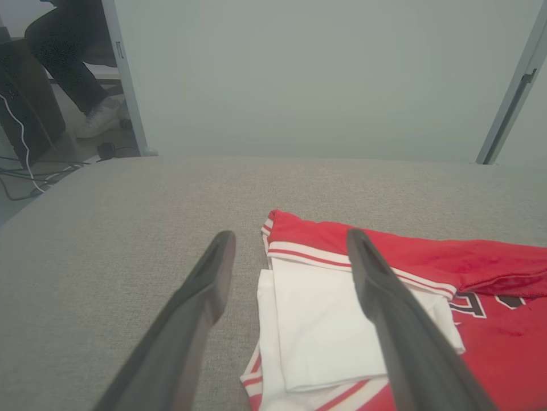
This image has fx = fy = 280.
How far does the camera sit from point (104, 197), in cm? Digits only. 38.0
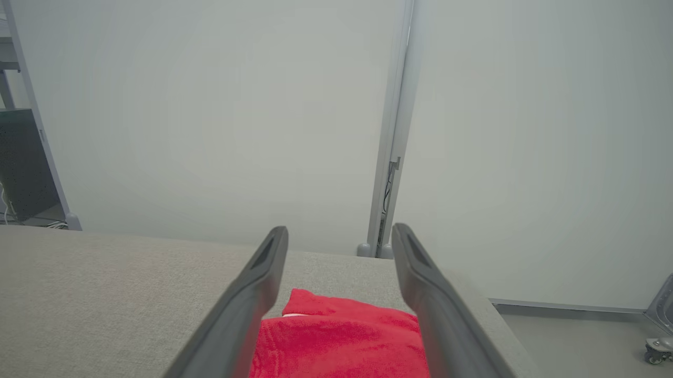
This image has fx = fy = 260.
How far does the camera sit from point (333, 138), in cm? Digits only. 68.1
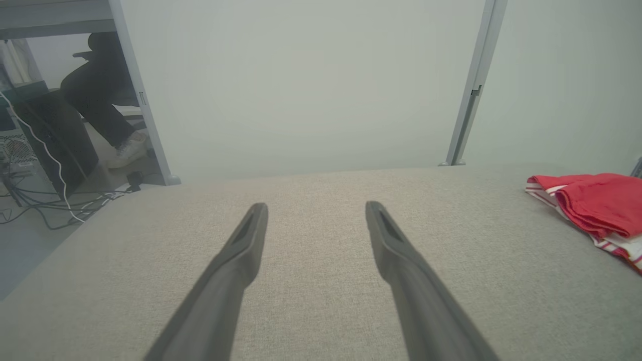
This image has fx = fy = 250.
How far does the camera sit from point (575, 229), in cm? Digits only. 35.5
